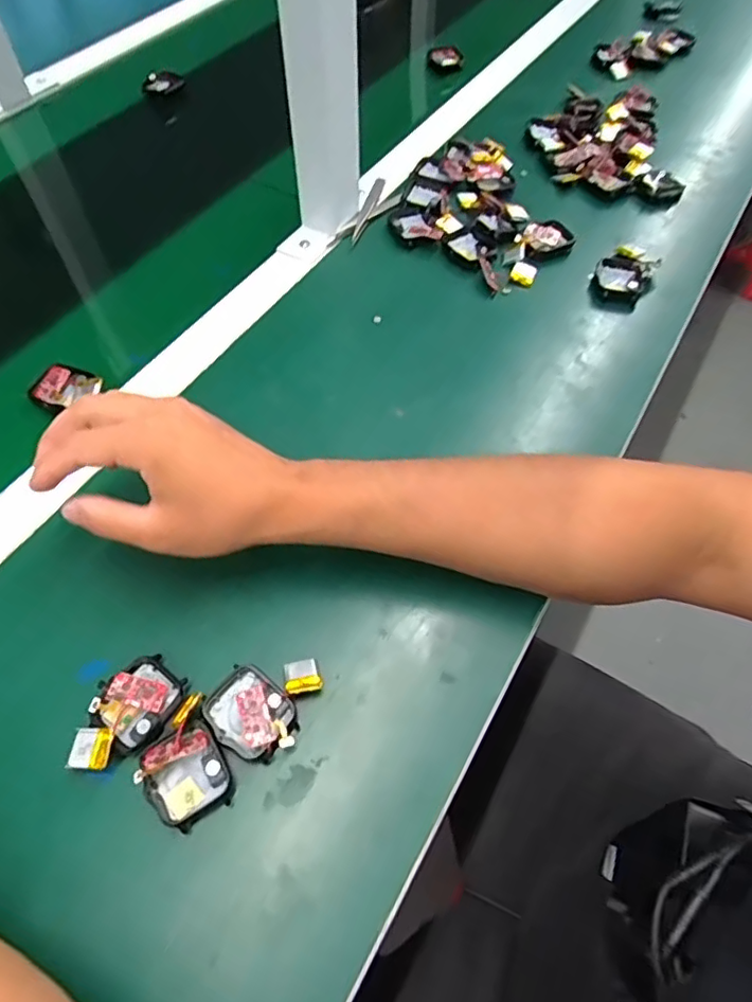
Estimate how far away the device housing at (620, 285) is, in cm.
51.4
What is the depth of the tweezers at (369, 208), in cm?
56.0
